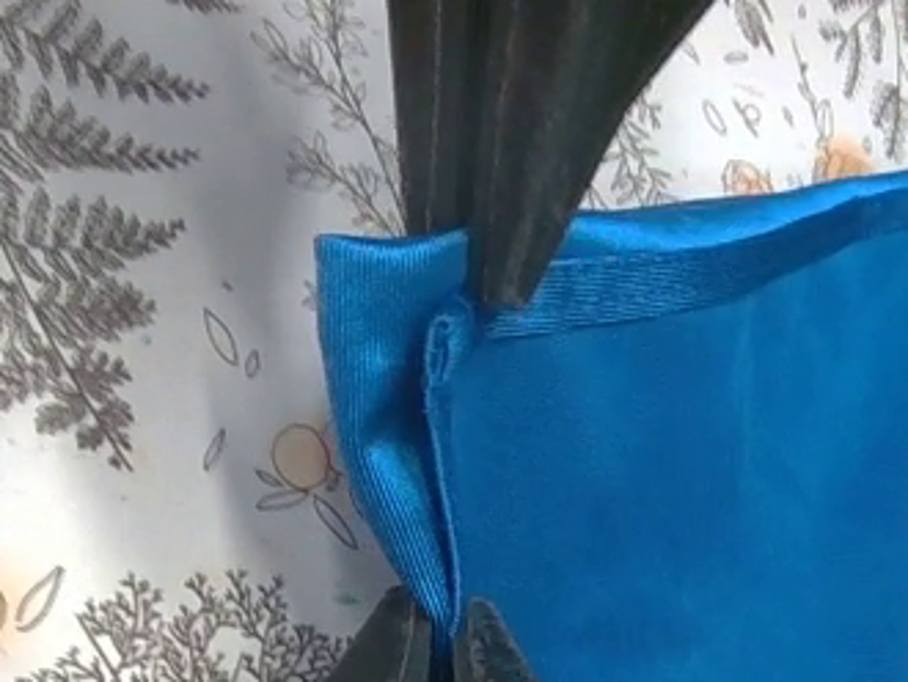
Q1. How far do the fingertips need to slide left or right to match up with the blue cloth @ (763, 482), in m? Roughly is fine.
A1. 0.06 right

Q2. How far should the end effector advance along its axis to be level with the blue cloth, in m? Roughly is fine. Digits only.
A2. 0.05

